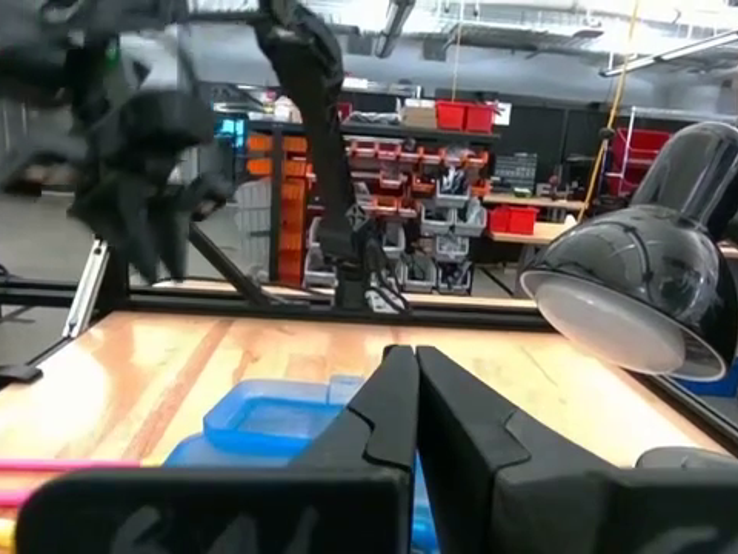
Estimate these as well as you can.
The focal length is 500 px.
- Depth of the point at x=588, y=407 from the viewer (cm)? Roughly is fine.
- Around 56 centimeters.
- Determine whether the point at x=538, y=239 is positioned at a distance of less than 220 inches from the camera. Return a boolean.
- True
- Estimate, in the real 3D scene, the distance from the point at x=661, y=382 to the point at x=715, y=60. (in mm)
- Around 4813 millimeters.
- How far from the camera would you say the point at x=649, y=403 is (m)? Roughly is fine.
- Around 0.58 meters.
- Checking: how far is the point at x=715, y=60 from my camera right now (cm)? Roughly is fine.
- Around 420 centimeters.
